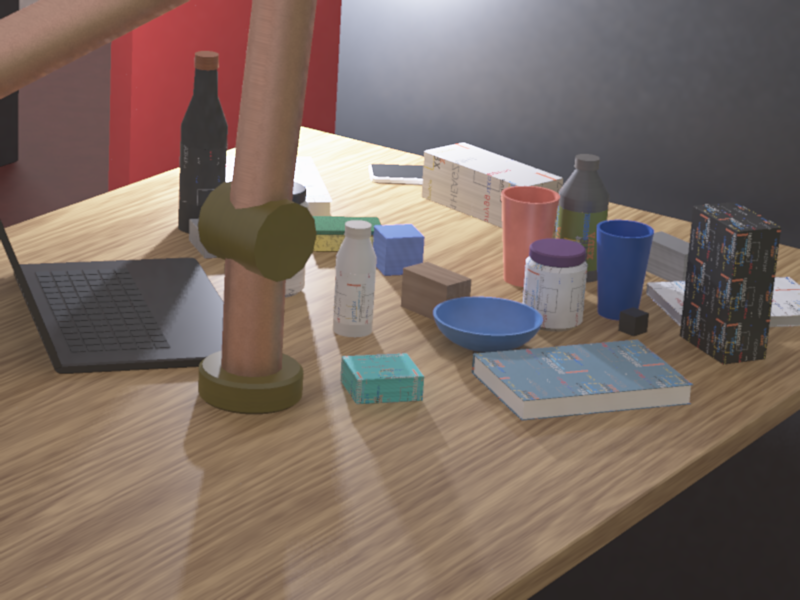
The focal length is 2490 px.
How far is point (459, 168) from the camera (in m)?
3.32
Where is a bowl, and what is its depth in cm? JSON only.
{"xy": [487, 323], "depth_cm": 291.5}
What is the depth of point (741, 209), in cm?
288.0
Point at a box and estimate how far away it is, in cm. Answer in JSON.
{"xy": [729, 282], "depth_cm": 282.9}
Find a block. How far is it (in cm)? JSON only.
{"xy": [633, 321], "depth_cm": 292.5}
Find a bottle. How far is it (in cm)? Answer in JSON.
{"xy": [201, 141], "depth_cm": 314.0}
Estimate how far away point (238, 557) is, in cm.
231.8
